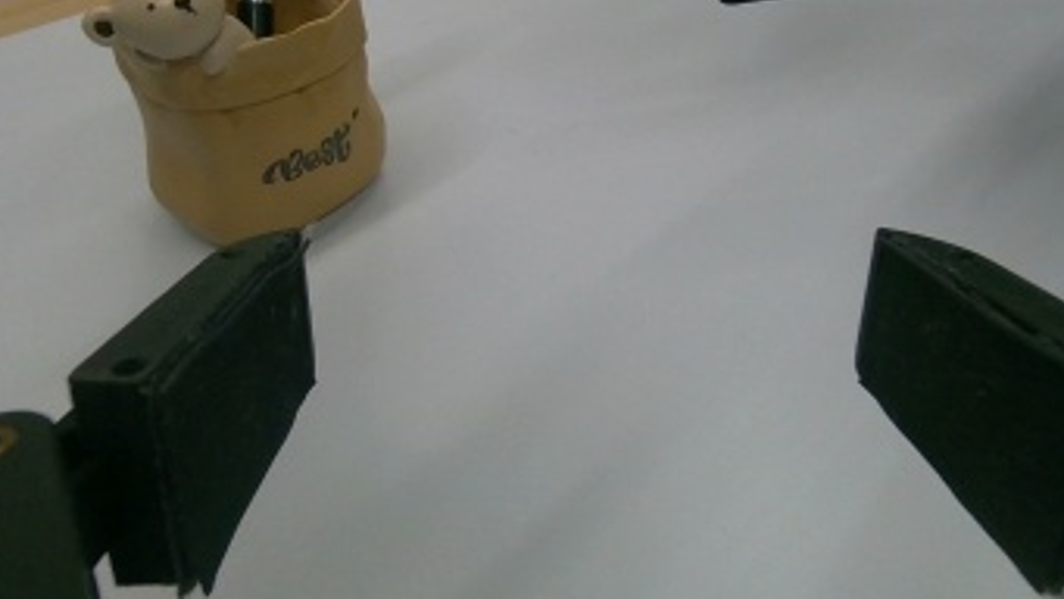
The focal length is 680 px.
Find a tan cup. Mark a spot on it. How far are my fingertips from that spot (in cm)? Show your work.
Where the fingertips would meet: at (573, 268), depth ≈ 11.4 cm
Tan cup: at (263, 132), depth ≈ 21.1 cm
Ahead = object depth − fingertip depth = 21.1 − 11.4 = 9.7 cm
Right of the fingertips ≈ -8.8 cm
Down from the fingertips ≈ -3.6 cm
Straight-line distance = √(ahead² + right² + down²) = √(9.7² + (-8.8)² + (-3.6)²) = 13.6 cm
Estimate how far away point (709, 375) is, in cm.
21.2
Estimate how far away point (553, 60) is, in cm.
33.4
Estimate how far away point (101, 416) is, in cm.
6.2
